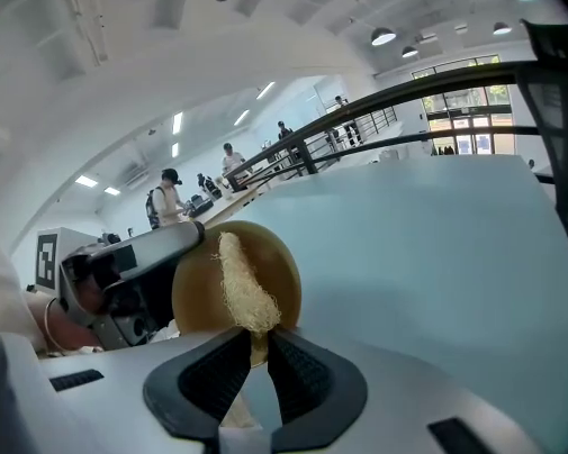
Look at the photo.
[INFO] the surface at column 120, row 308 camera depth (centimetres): 11.0
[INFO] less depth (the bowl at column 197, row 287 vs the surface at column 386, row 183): bowl at column 197, row 287
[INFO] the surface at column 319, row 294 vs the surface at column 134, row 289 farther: surface at column 319, row 294
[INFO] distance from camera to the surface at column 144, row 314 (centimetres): 12.9
